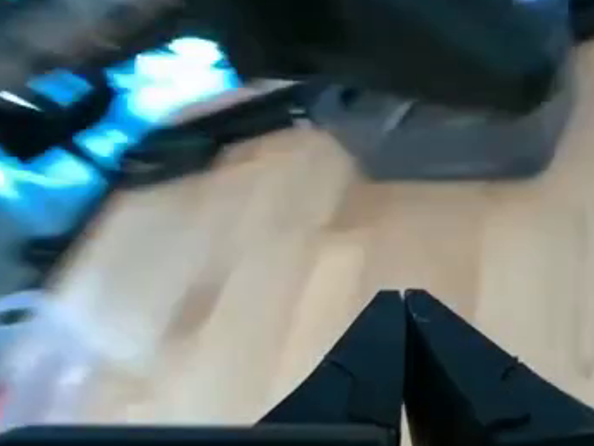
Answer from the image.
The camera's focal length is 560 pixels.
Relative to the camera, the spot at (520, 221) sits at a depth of 39.1cm.
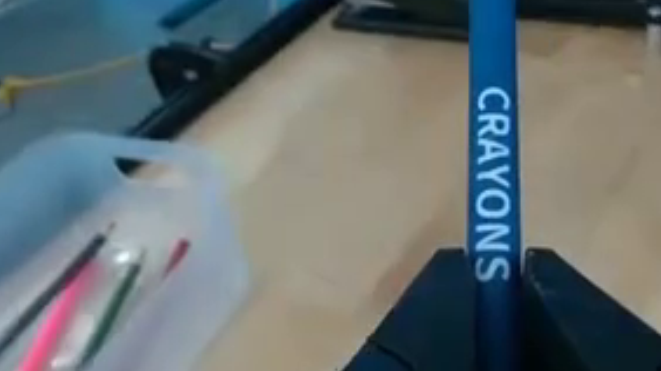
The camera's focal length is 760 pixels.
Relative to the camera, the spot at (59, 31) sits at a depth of 325.4cm.
